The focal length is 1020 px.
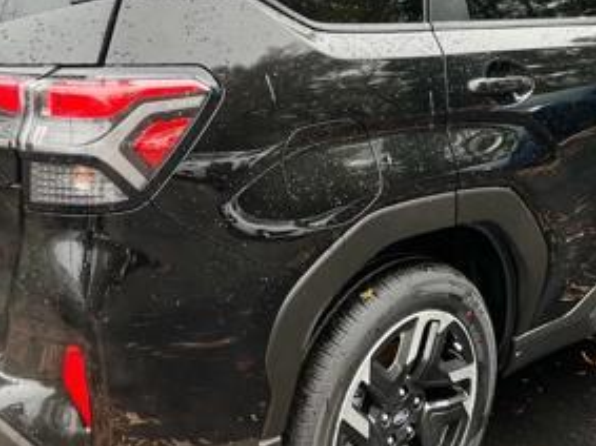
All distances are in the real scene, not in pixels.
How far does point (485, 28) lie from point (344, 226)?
69 centimetres

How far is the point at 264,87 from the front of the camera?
2037 millimetres

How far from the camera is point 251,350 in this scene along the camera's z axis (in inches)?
84.1

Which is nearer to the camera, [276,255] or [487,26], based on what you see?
[276,255]

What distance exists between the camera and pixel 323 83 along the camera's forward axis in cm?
214

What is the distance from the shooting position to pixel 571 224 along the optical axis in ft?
9.41

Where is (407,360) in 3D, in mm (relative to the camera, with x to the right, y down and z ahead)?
(271, 339, 2558)

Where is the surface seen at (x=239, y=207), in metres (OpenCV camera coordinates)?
(-0.12, -0.03, 2.03)

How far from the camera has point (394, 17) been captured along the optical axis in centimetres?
236

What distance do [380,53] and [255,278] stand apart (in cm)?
59

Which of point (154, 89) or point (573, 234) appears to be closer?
point (154, 89)

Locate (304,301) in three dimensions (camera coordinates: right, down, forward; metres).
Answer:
(0.01, 0.17, 2.19)

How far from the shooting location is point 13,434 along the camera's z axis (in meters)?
1.97

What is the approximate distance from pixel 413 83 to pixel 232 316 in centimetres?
69

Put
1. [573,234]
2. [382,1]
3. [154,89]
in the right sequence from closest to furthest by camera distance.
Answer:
[154,89], [382,1], [573,234]

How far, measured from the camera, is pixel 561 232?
2.84 m

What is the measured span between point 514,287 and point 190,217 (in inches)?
46.2

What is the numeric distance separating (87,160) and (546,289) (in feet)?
5.03

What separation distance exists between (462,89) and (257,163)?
25.5 inches

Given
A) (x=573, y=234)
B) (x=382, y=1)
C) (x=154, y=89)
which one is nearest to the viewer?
(x=154, y=89)

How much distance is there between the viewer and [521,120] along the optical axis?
2.61 meters

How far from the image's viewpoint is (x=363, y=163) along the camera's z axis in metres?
2.24

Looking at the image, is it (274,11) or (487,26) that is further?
(487,26)
